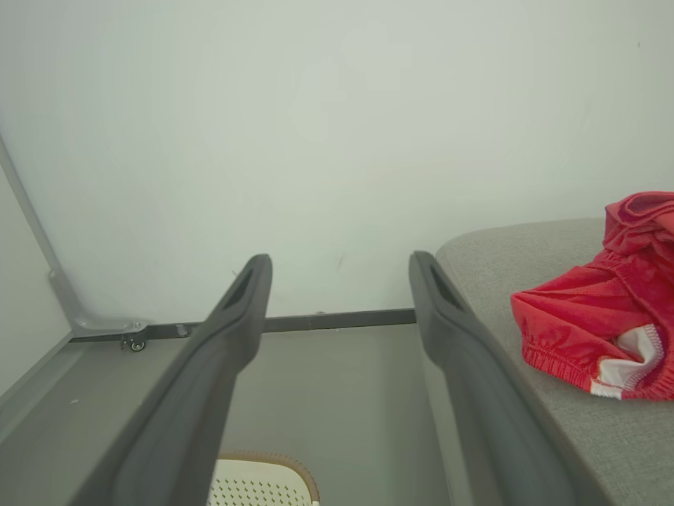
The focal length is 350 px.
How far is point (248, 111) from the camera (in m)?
0.721
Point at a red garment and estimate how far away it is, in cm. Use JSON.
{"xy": [644, 325], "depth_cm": 25.5}
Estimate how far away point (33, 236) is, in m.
0.869
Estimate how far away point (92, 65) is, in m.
0.708
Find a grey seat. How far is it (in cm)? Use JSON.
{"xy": [672, 452], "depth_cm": 21.3}
